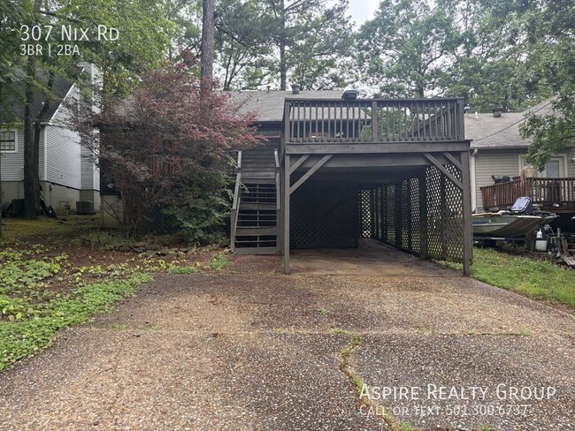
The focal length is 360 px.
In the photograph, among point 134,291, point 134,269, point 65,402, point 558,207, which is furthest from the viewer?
point 558,207

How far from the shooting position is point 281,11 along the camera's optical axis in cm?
1962

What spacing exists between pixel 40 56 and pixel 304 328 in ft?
28.7

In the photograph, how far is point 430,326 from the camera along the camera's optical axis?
3.60 meters

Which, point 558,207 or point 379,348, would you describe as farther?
point 558,207

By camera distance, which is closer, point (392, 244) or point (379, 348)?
point (379, 348)

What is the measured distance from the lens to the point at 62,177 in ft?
54.0

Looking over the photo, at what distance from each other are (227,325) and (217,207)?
5.50 m

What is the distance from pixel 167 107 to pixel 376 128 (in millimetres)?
4214

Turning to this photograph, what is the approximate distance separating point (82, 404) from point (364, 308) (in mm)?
2918

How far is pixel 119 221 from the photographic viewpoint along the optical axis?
342 inches

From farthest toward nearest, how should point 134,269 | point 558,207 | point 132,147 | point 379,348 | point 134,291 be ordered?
point 558,207 → point 132,147 → point 134,269 → point 134,291 → point 379,348

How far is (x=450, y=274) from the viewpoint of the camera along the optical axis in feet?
21.1

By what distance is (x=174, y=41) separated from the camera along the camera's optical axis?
18688 millimetres

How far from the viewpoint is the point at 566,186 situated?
11.3m

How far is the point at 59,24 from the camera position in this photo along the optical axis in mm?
8109

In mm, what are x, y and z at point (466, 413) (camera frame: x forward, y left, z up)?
(2143, -1057, -1172)

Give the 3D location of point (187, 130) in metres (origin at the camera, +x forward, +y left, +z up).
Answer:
(7.55, 2.07, 1.77)

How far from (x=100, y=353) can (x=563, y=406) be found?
3.24m

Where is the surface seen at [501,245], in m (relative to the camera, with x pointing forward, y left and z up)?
(10.90, -6.41, -0.92)

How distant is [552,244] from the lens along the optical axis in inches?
380

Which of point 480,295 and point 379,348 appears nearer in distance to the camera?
point 379,348

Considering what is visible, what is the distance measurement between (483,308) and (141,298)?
4.12 meters
